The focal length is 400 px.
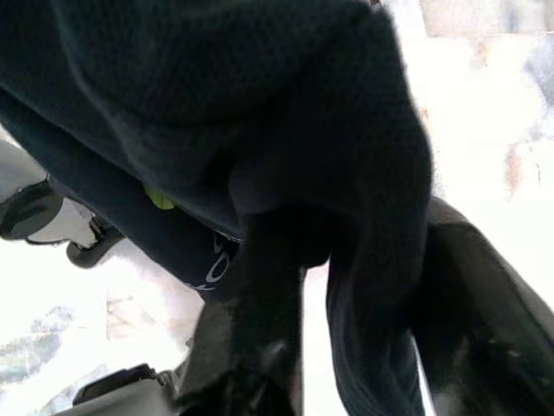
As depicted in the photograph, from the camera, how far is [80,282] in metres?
0.801

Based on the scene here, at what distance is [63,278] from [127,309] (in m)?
0.148

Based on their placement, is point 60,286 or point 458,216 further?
point 60,286

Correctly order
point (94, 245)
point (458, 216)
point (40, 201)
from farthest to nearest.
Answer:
point (94, 245)
point (40, 201)
point (458, 216)

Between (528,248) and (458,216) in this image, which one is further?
(528,248)

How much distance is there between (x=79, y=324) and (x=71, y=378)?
0.097 metres

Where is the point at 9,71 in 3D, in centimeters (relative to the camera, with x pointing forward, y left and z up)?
(8.0, 5.4, 2.8)

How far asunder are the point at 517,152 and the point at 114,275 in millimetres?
870

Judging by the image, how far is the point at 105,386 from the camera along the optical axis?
0.384 metres

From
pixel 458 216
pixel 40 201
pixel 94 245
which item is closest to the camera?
pixel 458 216

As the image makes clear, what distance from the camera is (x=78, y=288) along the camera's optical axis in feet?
2.619

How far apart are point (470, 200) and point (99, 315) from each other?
30.61 inches

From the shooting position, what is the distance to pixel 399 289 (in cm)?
6.4

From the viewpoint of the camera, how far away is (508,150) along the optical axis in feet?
2.724

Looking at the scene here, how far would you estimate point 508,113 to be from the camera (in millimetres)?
849

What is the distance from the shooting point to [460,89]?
0.866 m

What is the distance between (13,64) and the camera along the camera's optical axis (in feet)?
0.259

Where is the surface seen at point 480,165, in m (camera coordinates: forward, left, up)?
(0.826, -0.430, 0.089)

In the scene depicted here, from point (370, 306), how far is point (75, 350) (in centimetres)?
85.1

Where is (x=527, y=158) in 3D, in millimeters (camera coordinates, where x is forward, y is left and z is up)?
(824, -532, 104)

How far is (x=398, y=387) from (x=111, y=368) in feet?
2.615

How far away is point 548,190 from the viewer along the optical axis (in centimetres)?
80.8
